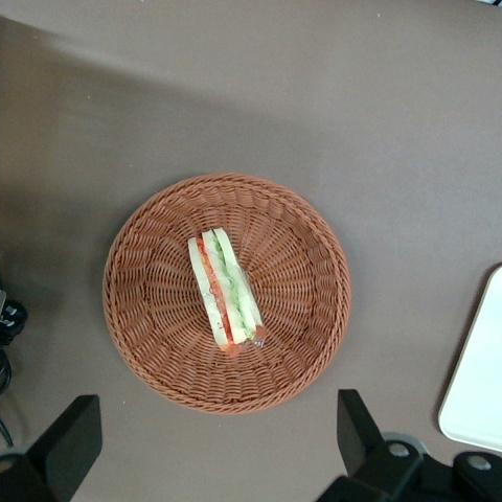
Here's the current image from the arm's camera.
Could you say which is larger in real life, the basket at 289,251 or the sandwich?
the basket
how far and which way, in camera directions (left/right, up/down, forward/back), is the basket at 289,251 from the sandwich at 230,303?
right 0.064 meters, up 0.056 meters, forward 0.090 meters
